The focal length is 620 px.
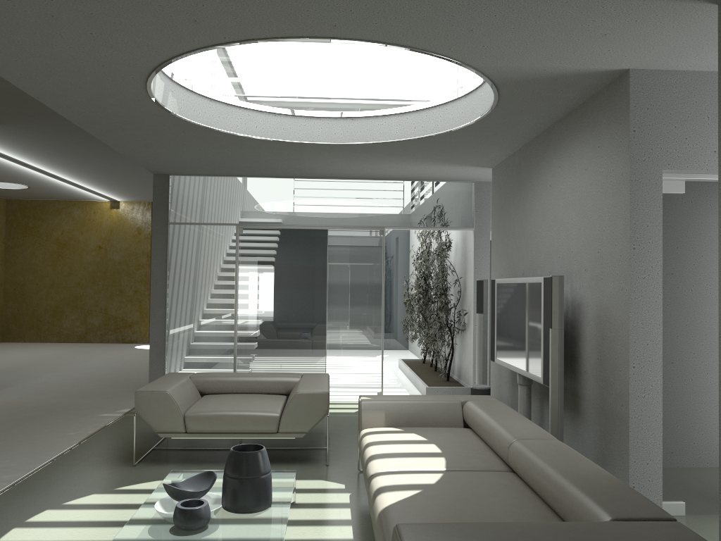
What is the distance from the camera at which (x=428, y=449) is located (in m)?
3.66

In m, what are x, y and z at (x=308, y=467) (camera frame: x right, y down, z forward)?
(-0.39, 1.50, 4.76)

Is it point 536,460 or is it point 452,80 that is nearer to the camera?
point 536,460

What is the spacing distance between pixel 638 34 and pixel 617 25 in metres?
0.19

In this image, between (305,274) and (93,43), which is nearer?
(93,43)

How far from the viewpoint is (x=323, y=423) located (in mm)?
6308

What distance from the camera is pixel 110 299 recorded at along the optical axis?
14439 millimetres

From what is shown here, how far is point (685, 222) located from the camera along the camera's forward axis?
3892 mm

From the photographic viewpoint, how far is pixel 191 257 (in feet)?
24.6

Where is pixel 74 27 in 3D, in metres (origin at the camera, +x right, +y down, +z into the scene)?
(-1.48, -1.26, 3.23)

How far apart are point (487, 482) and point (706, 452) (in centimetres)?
171

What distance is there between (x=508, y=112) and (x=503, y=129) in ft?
1.73

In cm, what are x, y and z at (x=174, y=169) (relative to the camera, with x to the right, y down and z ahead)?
(-213, -116, 717)

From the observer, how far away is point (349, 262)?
297 inches

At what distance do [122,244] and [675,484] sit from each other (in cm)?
1314

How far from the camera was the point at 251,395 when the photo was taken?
5.40 meters

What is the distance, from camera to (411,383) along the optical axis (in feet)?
29.4

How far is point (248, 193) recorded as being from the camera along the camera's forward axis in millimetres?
7552

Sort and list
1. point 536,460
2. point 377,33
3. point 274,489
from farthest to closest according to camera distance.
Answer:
point 274,489
point 377,33
point 536,460

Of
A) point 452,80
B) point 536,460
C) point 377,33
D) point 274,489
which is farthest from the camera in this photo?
point 452,80

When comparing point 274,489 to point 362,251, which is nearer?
point 274,489

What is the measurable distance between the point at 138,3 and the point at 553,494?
2902 mm

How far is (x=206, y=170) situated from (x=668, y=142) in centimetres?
502
